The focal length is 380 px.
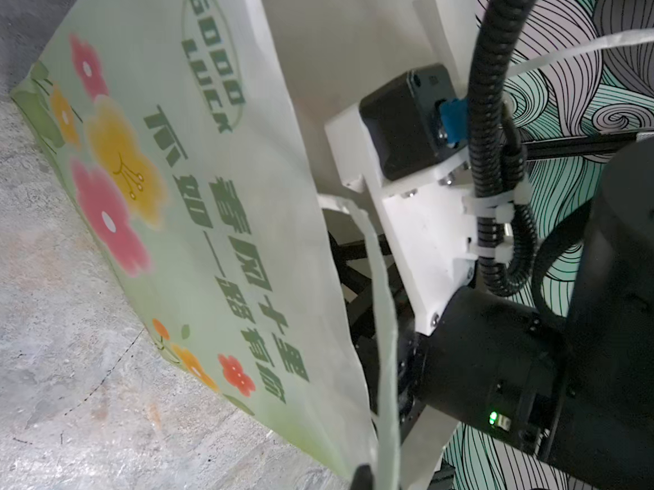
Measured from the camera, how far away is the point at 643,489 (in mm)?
108

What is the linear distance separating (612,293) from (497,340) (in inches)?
2.47

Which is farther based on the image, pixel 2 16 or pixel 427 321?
pixel 2 16

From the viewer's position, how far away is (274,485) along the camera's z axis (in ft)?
1.438

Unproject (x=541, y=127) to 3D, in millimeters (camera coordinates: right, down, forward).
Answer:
(507, -256, 851)

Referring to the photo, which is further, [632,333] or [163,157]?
[163,157]

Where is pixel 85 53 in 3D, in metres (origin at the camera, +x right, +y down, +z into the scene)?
(-0.090, -0.068, 0.159)

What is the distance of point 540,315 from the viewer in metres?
0.148

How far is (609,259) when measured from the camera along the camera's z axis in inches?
3.27

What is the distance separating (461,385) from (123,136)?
16.7 cm

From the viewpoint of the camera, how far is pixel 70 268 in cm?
29.8

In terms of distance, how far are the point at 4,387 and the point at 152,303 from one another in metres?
0.118

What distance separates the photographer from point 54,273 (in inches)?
11.49

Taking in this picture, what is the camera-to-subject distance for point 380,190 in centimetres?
14.6

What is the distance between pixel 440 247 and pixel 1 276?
11.18 inches

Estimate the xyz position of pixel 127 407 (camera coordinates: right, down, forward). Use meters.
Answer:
(-0.162, 0.126, 0.327)

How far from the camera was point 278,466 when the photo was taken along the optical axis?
0.441 meters

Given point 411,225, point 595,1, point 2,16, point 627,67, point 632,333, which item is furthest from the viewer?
point 627,67

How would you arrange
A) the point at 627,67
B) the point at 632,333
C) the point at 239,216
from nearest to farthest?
the point at 632,333 → the point at 239,216 → the point at 627,67

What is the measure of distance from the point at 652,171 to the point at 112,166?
218 mm

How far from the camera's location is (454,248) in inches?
6.10

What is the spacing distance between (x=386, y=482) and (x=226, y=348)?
12.7 centimetres

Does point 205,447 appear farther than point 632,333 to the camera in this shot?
Yes
